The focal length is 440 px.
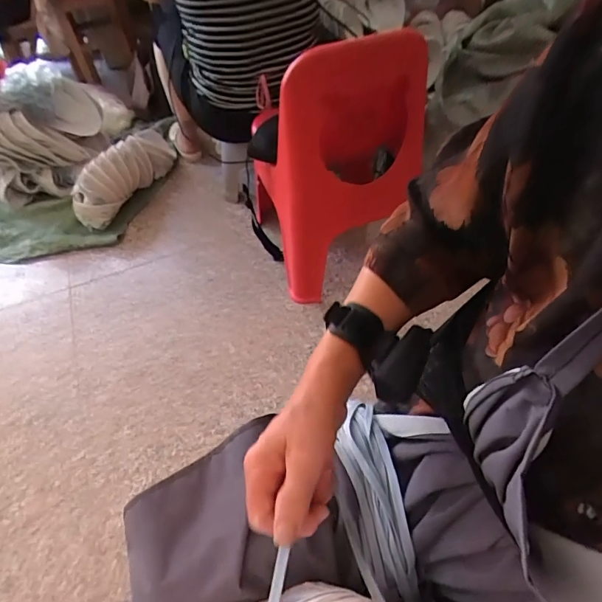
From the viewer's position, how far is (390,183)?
1012 millimetres

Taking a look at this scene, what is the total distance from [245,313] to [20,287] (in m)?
0.669

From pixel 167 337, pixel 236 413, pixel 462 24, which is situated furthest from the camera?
pixel 462 24

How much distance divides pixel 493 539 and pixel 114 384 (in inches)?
34.84

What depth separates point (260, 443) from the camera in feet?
1.108

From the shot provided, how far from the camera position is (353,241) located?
126.1 centimetres

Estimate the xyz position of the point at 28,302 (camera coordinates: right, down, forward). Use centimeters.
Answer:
(-74.5, 0.3, 120.2)

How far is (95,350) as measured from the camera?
1081 millimetres

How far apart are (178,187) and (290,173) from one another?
71.4 centimetres

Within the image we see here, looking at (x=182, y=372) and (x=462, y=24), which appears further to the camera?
(x=462, y=24)

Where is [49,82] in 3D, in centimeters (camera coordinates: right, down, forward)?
(-83.4, -72.2, 145.6)

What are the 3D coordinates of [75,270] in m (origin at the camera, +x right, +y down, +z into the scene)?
(-0.648, -0.088, 1.265)

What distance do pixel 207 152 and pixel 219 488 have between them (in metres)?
1.449

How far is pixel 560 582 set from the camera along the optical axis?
253mm

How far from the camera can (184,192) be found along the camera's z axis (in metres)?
1.540

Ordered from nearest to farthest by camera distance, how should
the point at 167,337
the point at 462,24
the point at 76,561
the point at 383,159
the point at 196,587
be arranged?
the point at 196,587 < the point at 76,561 < the point at 167,337 < the point at 383,159 < the point at 462,24

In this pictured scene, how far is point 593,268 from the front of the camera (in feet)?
0.758

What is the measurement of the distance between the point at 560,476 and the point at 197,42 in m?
1.222

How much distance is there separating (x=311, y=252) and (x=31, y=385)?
728 millimetres

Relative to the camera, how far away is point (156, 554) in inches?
14.52

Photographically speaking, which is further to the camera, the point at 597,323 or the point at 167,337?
the point at 167,337

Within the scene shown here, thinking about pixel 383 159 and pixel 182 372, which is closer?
pixel 182 372

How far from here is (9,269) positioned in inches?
50.93
